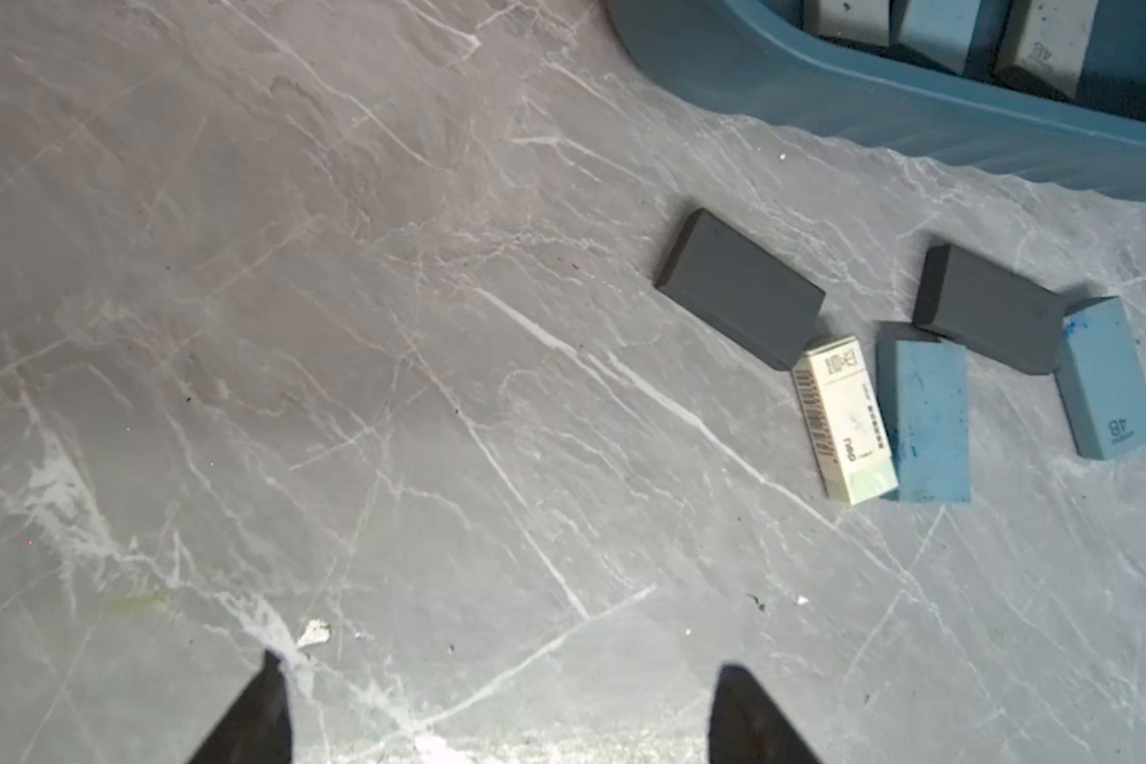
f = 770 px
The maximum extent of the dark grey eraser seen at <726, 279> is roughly 1.9 in.
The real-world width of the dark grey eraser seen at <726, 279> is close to 1.0 in.
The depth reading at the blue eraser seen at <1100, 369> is 9.5 in.
